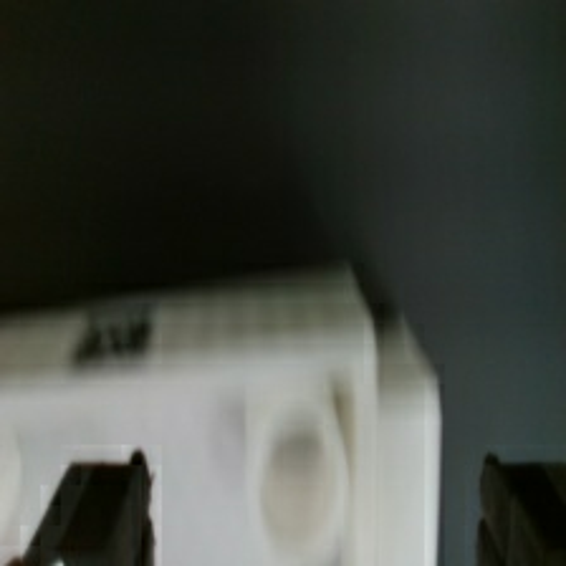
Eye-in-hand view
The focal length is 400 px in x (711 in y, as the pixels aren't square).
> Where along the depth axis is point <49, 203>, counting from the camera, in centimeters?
Point <49, 203> sits about 13.7 centimeters away.
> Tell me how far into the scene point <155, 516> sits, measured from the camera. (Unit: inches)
I'd estimate 6.2 inches.
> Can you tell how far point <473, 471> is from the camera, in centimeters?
About 16.8 centimeters.
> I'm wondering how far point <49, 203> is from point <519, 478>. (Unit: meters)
That's roughly 0.143 meters.
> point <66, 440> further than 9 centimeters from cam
Yep.
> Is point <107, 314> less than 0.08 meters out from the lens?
Nope.
